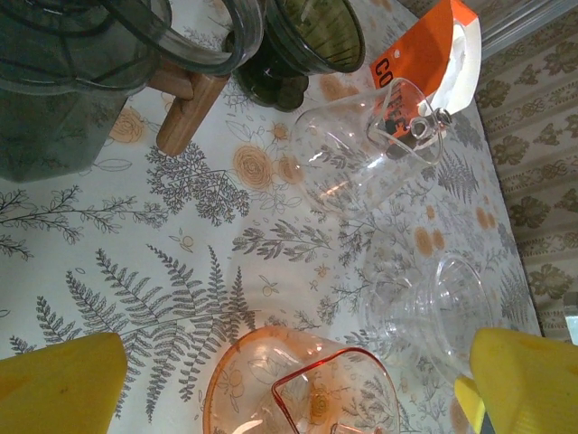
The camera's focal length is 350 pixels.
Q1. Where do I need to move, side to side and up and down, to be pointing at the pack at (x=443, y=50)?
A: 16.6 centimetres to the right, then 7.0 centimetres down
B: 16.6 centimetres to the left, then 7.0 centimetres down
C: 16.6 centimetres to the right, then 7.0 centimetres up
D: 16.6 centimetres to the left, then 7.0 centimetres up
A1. C: 16.6 centimetres to the right, then 7.0 centimetres up

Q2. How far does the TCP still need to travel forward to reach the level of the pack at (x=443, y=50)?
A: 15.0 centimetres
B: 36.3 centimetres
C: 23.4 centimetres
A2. B: 36.3 centimetres

